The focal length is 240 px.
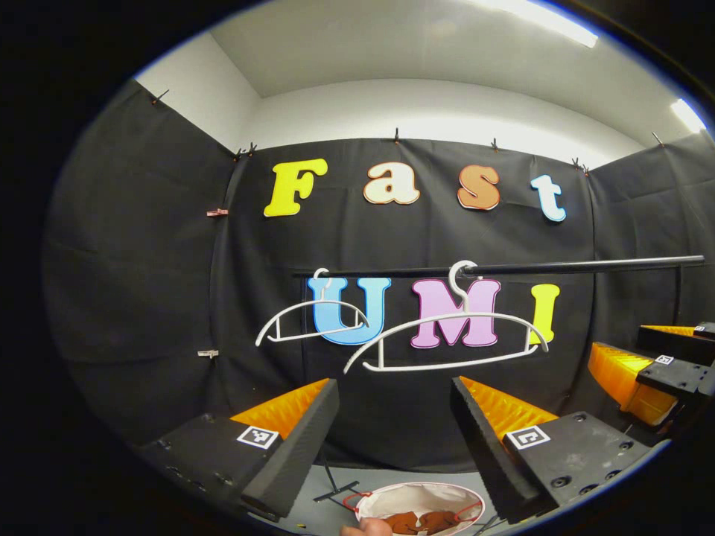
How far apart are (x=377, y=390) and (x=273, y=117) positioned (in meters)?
1.997

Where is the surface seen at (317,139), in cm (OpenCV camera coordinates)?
(-26.4, -84.5, 119.5)

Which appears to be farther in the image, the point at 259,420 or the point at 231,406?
the point at 231,406

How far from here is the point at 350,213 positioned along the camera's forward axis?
101.7 centimetres

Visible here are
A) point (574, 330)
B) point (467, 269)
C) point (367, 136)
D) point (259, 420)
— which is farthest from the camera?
point (367, 136)

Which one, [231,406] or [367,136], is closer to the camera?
[231,406]

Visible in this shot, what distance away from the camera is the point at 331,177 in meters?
1.052

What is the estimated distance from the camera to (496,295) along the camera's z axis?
33.30 inches

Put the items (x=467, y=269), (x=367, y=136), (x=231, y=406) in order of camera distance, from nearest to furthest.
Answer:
(x=467, y=269), (x=231, y=406), (x=367, y=136)

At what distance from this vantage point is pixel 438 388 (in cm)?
81.9

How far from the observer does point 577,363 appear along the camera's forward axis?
2.359 ft

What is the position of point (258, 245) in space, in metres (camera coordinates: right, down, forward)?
(-0.480, -0.122, 1.069)

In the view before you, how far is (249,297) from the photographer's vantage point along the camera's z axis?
102.8 centimetres

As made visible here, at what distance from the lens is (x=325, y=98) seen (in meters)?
1.300

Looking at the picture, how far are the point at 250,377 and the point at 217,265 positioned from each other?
629mm

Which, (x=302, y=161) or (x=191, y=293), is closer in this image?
(x=191, y=293)

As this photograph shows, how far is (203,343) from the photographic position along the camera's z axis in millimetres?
905

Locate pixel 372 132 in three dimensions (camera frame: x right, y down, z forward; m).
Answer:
(0.053, -0.862, 1.140)

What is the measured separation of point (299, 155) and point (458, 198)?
83.9cm

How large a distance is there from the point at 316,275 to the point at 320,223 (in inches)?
18.74

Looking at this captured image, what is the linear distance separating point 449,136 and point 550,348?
1331 millimetres

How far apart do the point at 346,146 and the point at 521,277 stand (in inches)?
43.20

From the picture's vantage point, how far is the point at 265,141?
1.267m
